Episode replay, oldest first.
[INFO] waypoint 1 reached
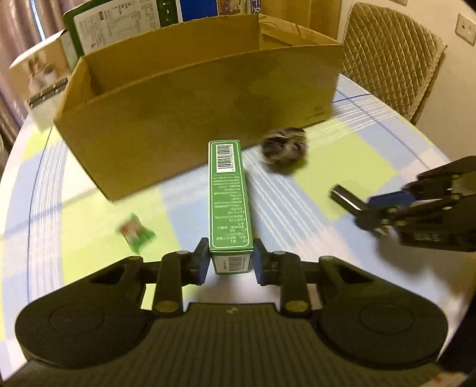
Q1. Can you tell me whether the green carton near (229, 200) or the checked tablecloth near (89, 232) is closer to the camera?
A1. The green carton

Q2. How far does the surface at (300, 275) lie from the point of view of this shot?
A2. 8.0 cm

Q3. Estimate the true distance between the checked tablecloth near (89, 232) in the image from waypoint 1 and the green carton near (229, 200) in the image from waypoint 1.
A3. 17.8 cm

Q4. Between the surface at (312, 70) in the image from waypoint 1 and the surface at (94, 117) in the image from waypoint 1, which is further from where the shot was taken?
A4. The surface at (312, 70) in the image from waypoint 1

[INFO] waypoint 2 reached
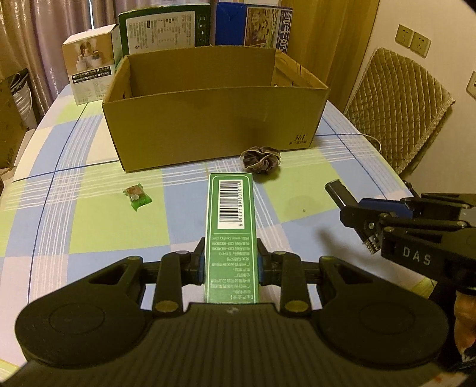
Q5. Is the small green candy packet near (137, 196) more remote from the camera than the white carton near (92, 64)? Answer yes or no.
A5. No

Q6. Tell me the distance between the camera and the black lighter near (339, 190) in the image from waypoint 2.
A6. 19.5 cm

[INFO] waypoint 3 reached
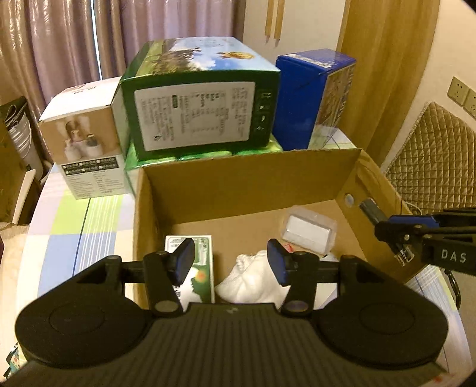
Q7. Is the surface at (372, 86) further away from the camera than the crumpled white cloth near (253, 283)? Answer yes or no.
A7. Yes

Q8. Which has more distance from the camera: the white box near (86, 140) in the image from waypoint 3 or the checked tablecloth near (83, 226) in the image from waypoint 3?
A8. The checked tablecloth

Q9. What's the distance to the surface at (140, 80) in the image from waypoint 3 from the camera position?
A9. 22.2 cm

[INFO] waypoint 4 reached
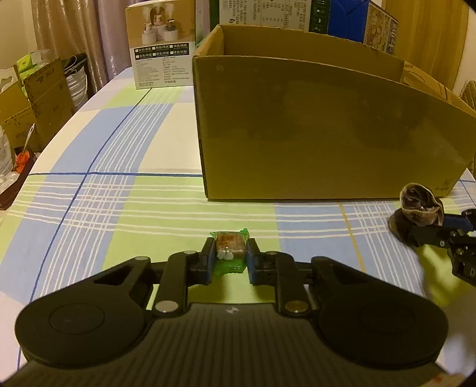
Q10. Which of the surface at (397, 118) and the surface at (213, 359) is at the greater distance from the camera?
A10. The surface at (397, 118)

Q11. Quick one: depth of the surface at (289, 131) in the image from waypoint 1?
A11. 23.5 cm

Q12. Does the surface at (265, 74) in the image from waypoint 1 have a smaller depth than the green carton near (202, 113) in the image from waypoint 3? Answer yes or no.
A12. Yes

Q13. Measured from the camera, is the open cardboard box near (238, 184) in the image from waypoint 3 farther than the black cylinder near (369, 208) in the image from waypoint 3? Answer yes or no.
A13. Yes

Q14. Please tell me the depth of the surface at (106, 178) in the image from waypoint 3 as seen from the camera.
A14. 34.5 cm

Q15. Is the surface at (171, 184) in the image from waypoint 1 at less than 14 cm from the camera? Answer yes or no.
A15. No

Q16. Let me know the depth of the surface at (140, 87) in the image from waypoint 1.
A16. 15.9 cm

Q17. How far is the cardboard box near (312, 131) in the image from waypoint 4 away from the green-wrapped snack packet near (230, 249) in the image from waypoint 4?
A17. 9.9 cm

